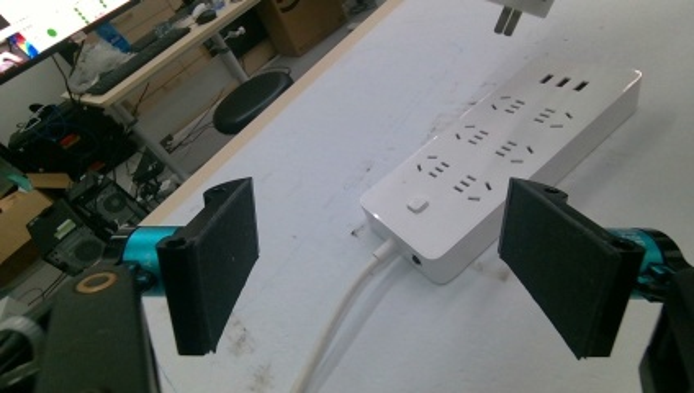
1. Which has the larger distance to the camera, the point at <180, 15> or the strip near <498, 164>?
the point at <180, 15>
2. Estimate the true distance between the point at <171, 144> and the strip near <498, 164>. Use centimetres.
Somewhere around 250 cm.
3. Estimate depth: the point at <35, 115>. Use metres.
Roughly 2.10 m.
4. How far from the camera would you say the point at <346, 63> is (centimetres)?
That's 53 cm.
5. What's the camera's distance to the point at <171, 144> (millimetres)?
2370 mm from the camera.
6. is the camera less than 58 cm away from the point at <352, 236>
yep
